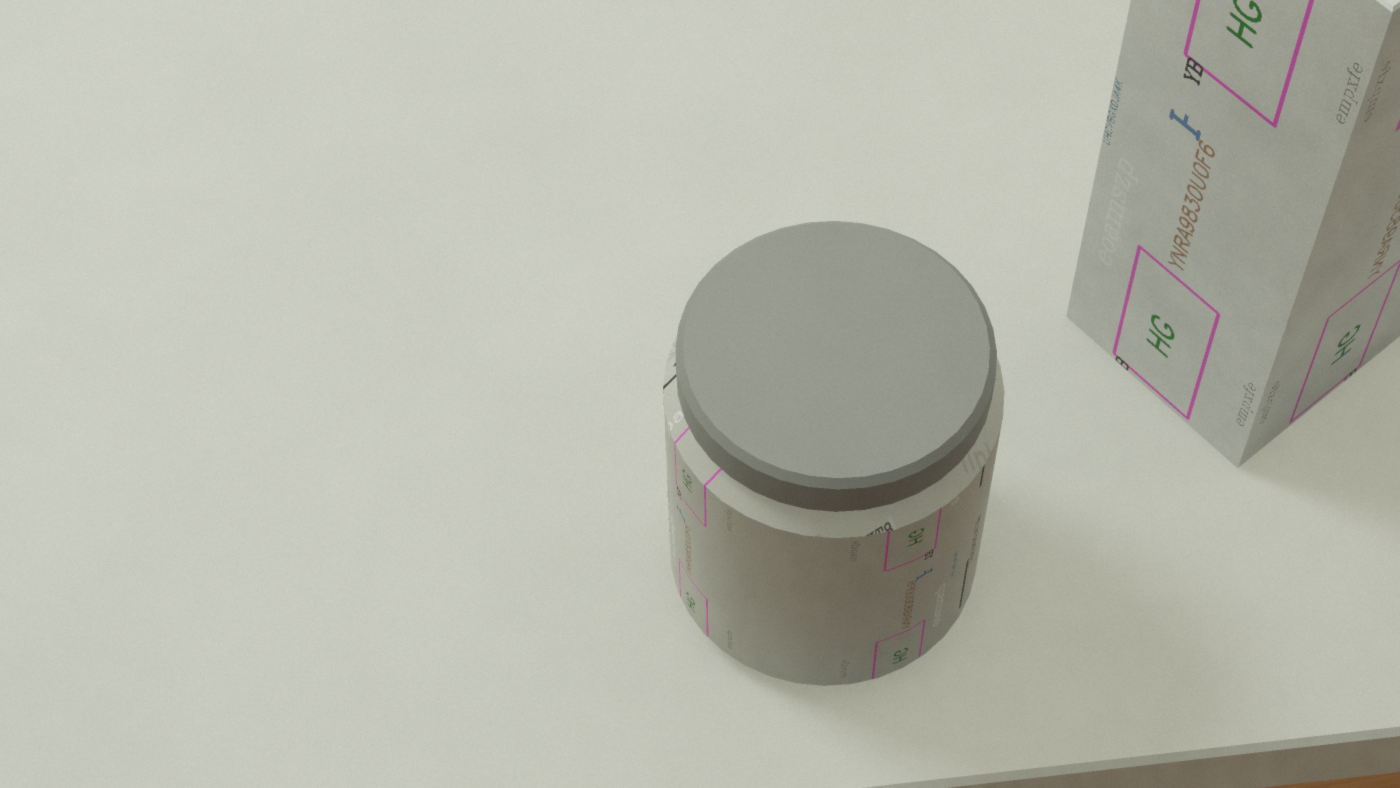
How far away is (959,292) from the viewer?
626mm

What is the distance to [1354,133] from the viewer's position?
59.3 cm

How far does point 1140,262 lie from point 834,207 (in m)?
0.115

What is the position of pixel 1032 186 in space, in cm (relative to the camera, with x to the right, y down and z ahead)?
(10.6, -6.6, 78.2)

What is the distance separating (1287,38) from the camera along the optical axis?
0.590 metres

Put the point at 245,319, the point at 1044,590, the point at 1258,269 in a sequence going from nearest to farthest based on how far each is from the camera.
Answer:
the point at 1258,269
the point at 1044,590
the point at 245,319

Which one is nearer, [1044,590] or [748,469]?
[748,469]

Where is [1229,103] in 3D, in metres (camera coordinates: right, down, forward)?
(0.134, -0.074, 0.624)

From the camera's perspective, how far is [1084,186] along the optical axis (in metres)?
0.782

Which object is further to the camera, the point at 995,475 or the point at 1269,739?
the point at 995,475

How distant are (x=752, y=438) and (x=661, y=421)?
135mm

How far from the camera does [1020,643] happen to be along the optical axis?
69.5 cm

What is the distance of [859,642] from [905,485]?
0.074 metres

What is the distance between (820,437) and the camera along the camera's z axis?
0.604 metres

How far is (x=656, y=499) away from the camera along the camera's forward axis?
72.2cm

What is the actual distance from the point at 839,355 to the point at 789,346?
13mm

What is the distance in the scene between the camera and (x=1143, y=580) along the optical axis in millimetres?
706
